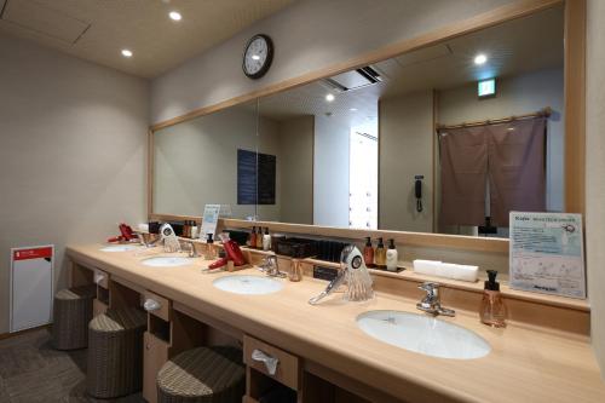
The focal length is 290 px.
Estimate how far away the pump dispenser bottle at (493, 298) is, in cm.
101.6
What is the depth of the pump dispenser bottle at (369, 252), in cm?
144.1
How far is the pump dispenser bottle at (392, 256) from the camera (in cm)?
135.1
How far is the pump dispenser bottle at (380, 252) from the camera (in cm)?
140.6
